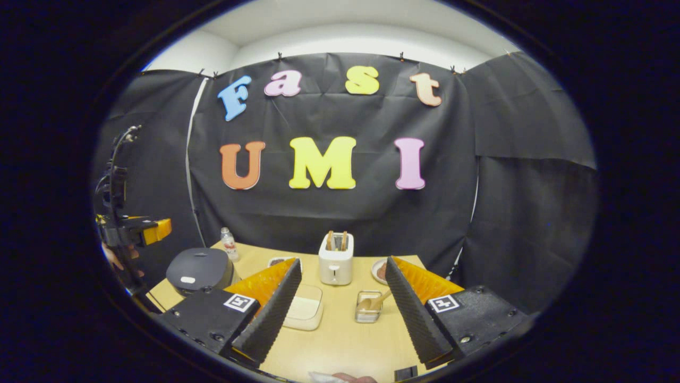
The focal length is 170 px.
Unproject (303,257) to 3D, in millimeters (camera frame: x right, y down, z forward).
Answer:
(-200, 356, 804)

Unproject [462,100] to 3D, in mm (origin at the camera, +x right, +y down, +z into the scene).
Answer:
(781, -694, 727)

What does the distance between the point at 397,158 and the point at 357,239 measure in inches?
21.18

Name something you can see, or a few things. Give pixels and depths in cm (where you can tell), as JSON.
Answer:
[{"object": "wooden table", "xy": [340, 340]}, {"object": "wire chopstick holder", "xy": [368, 311]}, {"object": "white toaster", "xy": [335, 260], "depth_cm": 56.1}]

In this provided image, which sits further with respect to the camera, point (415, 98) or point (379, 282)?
point (415, 98)

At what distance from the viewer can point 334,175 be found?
88.5 cm

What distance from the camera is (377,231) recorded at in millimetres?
911

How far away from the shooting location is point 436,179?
843mm

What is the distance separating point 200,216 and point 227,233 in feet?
1.392

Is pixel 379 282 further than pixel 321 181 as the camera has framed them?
No

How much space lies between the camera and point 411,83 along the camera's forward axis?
0.764m

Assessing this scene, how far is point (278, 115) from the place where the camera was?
821mm

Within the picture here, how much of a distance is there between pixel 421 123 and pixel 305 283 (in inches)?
41.47

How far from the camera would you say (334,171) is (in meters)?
0.882

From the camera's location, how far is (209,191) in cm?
82.6

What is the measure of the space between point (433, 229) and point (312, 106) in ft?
3.438

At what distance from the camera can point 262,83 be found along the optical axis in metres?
0.777
